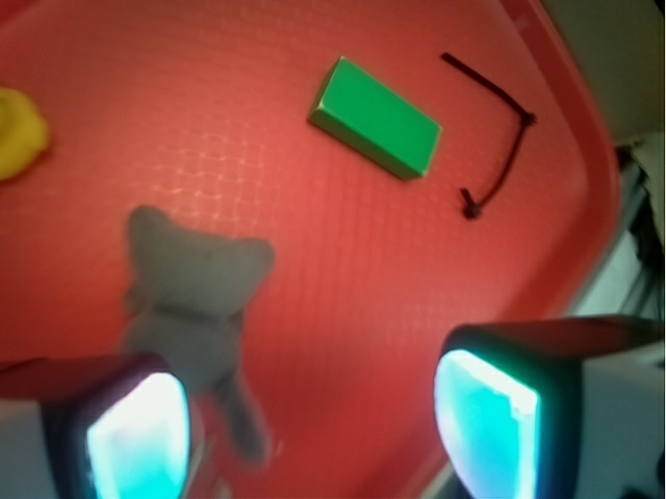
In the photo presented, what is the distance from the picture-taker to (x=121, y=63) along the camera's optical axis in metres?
0.129

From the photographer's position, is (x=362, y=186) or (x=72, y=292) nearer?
(x=72, y=292)

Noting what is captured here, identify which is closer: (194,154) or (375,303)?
(194,154)

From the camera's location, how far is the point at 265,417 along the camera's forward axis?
0.149 m

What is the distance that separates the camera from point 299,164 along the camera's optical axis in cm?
15.6

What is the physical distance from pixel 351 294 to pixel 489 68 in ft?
0.540

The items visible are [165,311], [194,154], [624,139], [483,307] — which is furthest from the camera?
[624,139]

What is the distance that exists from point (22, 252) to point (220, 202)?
0.075 m

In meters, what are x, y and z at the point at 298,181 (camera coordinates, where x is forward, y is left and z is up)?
(0.155, 0.008, 0.033)

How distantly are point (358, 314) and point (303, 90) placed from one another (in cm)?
10.8

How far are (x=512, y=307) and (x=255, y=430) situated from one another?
0.174 m

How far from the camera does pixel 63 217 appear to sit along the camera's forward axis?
122 millimetres

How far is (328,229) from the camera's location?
160 millimetres

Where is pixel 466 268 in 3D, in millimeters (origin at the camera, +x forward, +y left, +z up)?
(191, -85, -8)

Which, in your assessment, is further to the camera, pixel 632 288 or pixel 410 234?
pixel 632 288

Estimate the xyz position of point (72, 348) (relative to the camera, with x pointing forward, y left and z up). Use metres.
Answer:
(0.123, 0.091, -0.035)

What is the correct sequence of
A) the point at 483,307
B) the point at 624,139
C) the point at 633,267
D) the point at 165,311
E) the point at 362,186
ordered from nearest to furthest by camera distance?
the point at 165,311
the point at 362,186
the point at 483,307
the point at 624,139
the point at 633,267

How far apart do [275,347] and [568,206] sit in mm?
220

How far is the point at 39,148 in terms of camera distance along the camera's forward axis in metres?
0.112

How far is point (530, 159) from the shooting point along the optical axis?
0.696ft

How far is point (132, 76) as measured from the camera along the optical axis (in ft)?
0.430

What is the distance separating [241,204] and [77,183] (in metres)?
0.062

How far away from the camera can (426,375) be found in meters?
0.181
